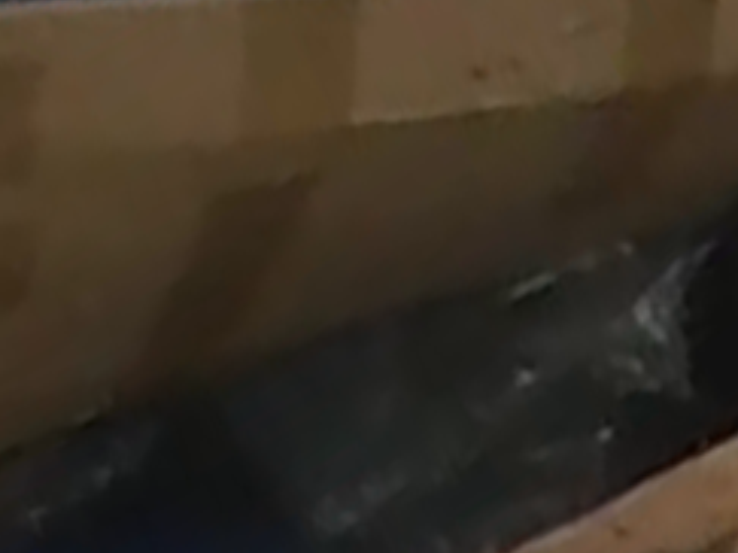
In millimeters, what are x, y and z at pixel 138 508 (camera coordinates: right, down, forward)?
(-117, 117, 1135)

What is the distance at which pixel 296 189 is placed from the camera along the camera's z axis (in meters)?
0.794

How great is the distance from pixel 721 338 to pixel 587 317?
0.116 m

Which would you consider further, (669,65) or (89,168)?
(669,65)

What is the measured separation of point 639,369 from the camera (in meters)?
1.192

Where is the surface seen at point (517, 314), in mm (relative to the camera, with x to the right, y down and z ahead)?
(76, 19, 1158)

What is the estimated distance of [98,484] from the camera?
112.9cm

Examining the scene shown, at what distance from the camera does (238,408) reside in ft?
3.709

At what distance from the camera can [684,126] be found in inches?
34.54

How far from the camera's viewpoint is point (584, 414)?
118.2 cm

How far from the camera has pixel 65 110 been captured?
2.330ft

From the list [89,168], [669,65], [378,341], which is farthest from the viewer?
[378,341]

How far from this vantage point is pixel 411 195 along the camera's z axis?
833 millimetres

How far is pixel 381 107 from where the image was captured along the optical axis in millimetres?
782

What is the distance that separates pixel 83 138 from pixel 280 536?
1.497ft

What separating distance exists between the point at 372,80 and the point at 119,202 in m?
0.097

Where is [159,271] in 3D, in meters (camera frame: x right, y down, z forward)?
(-0.075, -0.002, 0.803)

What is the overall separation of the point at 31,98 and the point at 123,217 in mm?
74

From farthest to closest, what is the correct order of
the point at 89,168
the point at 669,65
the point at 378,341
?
the point at 378,341
the point at 669,65
the point at 89,168

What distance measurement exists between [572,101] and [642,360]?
1.251ft

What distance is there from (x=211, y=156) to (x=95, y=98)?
59 millimetres
